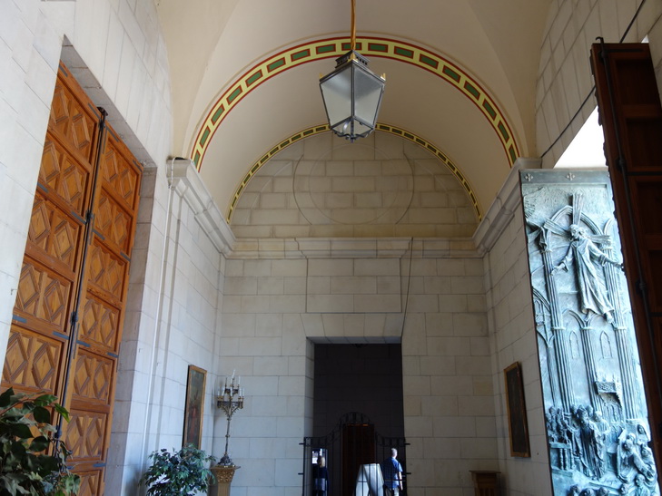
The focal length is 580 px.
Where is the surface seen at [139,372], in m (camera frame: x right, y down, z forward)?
(-2.07, 1.34, 6.36)

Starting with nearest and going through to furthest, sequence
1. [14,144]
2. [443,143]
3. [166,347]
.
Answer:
[14,144]
[166,347]
[443,143]

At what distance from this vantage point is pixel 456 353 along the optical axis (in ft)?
31.9

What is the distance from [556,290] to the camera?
6849mm

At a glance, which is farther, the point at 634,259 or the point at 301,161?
the point at 301,161

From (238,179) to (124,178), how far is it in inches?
155

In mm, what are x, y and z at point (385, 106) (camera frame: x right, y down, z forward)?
(973, -2525, 10395)

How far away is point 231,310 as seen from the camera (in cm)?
1009

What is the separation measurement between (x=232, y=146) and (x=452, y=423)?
5714mm

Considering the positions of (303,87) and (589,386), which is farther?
(303,87)

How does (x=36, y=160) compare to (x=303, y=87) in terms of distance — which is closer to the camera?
(x=36, y=160)

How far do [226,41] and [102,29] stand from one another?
260 centimetres

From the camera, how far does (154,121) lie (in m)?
7.01

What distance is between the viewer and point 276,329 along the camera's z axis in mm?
9952

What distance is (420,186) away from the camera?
10794 mm

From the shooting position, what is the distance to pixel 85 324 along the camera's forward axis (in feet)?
18.3

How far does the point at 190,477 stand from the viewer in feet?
20.2

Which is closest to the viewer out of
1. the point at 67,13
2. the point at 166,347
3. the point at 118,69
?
the point at 67,13

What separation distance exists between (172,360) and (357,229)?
14.6 feet

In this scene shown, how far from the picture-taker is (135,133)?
6.40m

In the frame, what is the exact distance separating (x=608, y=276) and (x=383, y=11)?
4671 millimetres

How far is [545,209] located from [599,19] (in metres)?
2.30

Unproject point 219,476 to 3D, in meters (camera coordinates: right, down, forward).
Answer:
(-1.60, 3.28, 8.40)
